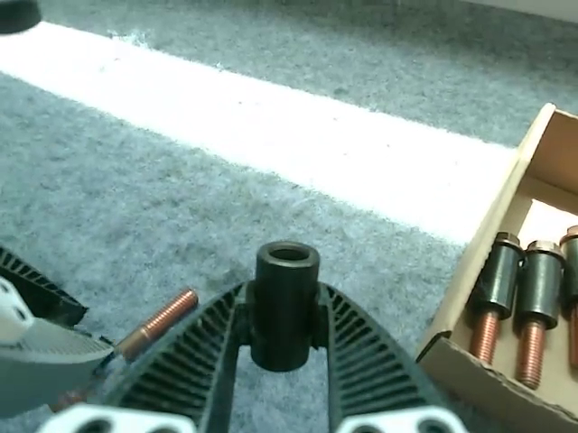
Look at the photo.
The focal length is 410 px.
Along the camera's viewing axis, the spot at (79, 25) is 36.1 cm out.
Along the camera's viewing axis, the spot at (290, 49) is 34.0 cm out.
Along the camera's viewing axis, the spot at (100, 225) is 23.6 cm out.
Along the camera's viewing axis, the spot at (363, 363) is 9.2 cm out.
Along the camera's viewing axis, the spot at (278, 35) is 35.2 cm out.
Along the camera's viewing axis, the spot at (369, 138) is 27.8 cm out.
